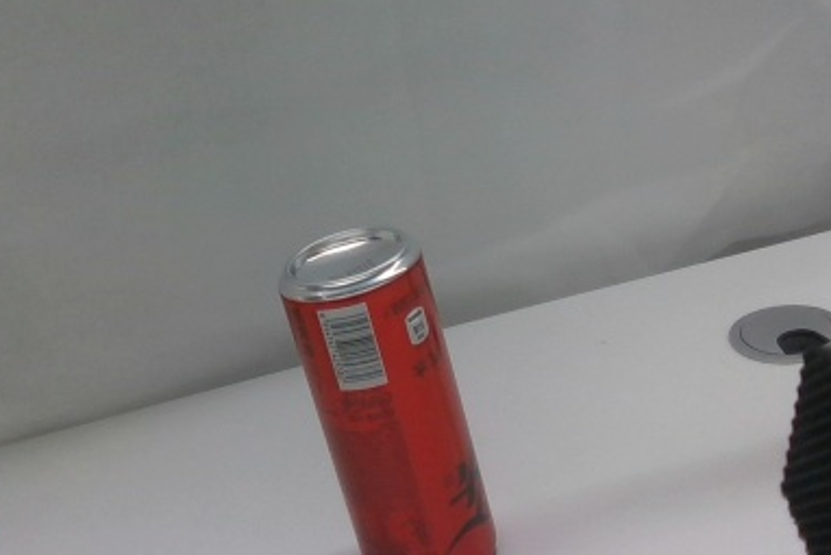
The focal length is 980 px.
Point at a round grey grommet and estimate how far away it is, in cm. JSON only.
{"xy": [790, 336], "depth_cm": 49.5}
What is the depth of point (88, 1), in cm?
54.9
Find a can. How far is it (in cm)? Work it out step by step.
Position in the image: (388, 392)
Endpoints: (320, 420), (456, 381)
Size in pixels = sqrt((456 - 320)^2 + (420 - 381)^2) = 141 px
Physical size ≈ 5.2 cm
Distance = focal length * physical size / size in pixels = 980 * 5.2 / 141 = 36.1 cm
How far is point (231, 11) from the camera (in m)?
0.560
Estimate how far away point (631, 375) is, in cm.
50.0
